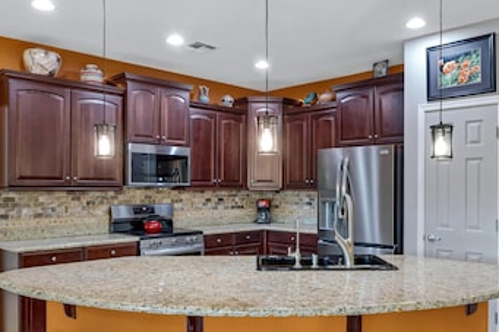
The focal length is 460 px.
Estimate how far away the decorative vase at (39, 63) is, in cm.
409.2
